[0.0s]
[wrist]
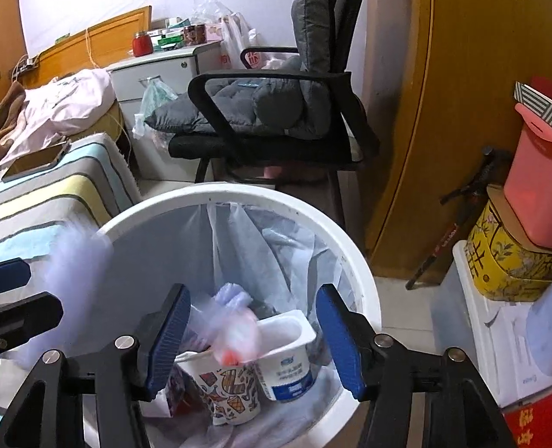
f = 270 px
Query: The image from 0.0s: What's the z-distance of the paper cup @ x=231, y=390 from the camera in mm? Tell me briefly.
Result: Close to 184 mm.
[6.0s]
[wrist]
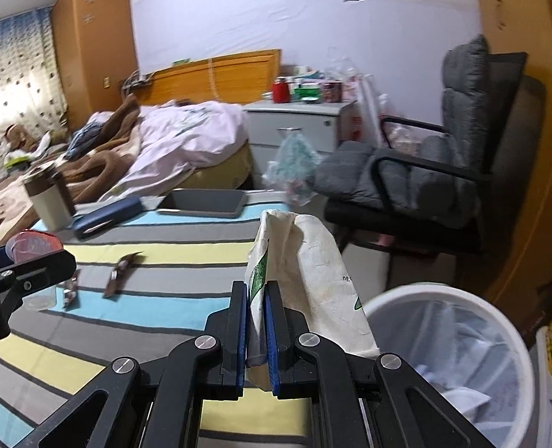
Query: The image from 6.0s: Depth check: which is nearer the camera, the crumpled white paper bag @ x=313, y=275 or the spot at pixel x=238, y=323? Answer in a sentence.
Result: The spot at pixel x=238, y=323 is the nearer one.
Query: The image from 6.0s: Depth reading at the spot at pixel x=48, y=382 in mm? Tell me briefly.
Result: Roughly 160 mm from the viewpoint.
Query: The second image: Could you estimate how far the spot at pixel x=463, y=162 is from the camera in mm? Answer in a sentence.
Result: Its depth is about 453 mm.
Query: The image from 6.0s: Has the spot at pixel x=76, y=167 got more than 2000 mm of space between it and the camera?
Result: no
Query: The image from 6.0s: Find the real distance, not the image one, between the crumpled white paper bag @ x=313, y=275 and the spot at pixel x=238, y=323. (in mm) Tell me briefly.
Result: 54 mm
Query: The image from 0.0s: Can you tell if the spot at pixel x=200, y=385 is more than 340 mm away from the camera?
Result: no
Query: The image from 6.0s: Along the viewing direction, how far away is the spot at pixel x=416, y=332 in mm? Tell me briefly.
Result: Approximately 273 mm.
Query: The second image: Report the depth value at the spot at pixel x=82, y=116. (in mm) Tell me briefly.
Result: Roughly 1693 mm.
